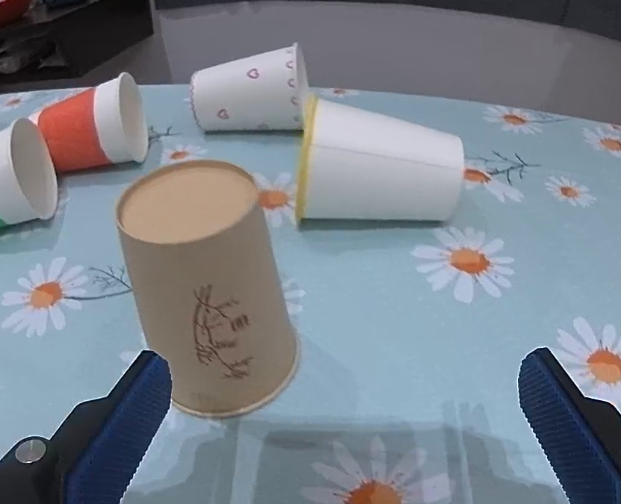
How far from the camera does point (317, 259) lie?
0.26 meters

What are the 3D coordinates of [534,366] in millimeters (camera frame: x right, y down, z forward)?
(55, 29, 102)

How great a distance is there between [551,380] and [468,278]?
15.9 cm

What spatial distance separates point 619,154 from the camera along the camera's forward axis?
36.2cm

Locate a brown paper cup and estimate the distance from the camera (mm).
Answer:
(210, 296), 150 mm

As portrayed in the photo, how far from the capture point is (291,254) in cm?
26.5

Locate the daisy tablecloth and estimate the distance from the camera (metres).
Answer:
(601, 271), 0.243 metres

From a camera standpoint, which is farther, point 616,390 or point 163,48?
point 163,48

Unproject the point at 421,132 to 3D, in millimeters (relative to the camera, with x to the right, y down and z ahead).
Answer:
(64, -69, 255)

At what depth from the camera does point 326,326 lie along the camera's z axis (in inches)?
8.77

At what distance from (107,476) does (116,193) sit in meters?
0.28

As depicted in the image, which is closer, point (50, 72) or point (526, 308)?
point (526, 308)

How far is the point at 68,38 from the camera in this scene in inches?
29.11

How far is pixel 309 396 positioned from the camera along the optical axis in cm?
19.3

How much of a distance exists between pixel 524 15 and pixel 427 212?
0.79 m

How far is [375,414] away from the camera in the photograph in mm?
184

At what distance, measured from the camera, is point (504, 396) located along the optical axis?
0.19 metres

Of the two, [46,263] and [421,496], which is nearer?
[421,496]
